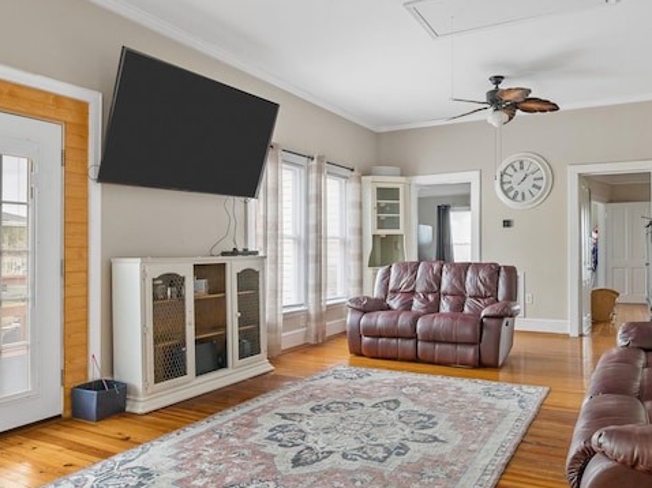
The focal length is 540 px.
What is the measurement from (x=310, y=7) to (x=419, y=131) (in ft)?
12.5

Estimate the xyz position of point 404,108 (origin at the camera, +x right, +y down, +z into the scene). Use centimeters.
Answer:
(98, -169, 661)

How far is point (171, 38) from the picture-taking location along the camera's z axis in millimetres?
4345

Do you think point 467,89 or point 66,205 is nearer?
point 66,205

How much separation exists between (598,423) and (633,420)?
0.41 ft

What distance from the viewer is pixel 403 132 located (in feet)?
24.6

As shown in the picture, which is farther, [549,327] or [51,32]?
[549,327]

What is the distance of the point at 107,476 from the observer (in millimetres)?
2640

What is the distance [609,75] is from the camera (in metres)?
5.20

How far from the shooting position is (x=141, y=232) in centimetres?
412

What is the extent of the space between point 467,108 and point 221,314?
3.98 metres

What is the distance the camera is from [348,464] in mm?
2686

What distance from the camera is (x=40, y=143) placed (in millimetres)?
3487

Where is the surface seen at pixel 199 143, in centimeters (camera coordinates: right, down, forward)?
(-97, -78, 425)

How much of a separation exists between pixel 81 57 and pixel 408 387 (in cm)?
328

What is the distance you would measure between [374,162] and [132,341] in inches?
187

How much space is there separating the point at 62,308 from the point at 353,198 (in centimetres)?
405

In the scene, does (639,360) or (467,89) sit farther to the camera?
(467,89)

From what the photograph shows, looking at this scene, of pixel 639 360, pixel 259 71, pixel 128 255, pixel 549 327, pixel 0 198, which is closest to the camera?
pixel 639 360

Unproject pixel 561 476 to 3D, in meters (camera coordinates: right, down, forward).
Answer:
(1.12, 1.11, 2.48)

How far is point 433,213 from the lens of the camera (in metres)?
11.2

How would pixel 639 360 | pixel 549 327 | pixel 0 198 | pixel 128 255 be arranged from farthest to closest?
pixel 549 327 > pixel 128 255 > pixel 0 198 > pixel 639 360

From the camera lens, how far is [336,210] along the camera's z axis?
22.4 ft
